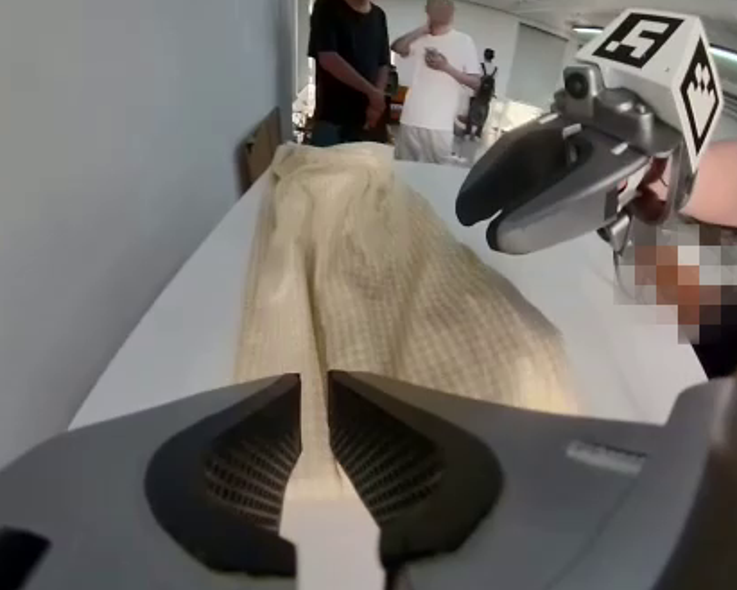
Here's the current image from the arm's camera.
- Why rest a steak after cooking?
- So it keeps its juices
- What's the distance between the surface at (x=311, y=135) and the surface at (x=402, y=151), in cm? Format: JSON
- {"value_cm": 76.9}
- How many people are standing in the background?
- Two people are standing in the background.
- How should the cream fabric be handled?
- Grip an edge and pull gently
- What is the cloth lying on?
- It is lying on a white table.
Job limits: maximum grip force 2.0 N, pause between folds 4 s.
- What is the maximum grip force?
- 2.0 N
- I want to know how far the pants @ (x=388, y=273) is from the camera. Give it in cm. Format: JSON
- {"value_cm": 26.4}
